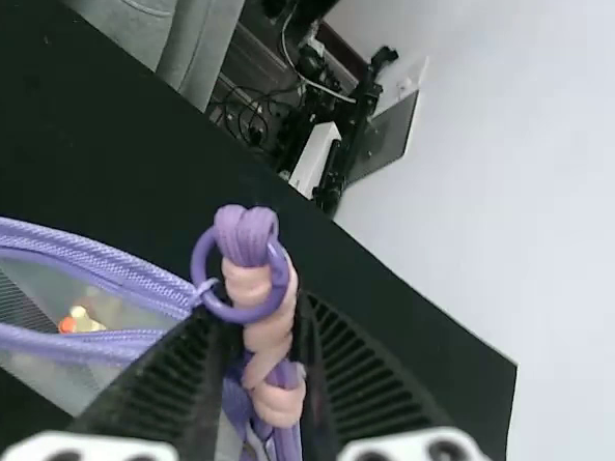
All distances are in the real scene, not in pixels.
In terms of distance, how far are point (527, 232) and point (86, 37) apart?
64.8cm

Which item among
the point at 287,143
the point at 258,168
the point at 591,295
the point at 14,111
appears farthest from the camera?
the point at 287,143

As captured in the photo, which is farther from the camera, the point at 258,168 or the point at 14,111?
the point at 258,168

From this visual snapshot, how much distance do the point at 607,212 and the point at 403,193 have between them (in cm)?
43.5

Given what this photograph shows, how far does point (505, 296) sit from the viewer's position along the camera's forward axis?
69.4 centimetres

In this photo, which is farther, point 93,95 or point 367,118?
point 367,118

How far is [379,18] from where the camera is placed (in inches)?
64.35

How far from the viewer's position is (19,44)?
1.133 ft

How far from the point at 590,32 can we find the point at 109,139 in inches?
36.10

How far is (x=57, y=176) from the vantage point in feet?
1.089

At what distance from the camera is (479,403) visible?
1.696 feet

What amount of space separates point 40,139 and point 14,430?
193 millimetres

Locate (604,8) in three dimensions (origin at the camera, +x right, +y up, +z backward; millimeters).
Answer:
(565, 423, -898)

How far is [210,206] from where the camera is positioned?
1.301 feet

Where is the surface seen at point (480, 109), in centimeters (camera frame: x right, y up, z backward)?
(37.4, 26.2, -102.4)

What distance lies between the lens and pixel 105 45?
0.387 m

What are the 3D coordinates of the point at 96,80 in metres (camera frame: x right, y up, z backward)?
(-0.168, 0.120, -0.373)

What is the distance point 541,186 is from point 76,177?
691 mm

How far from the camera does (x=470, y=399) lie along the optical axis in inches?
20.07

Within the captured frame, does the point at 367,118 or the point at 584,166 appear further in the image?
the point at 367,118

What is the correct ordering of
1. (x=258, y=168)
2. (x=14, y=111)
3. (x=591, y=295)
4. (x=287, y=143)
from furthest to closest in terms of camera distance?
(x=287, y=143), (x=591, y=295), (x=258, y=168), (x=14, y=111)

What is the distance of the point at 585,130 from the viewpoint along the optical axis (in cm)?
76.8

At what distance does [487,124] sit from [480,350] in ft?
1.891
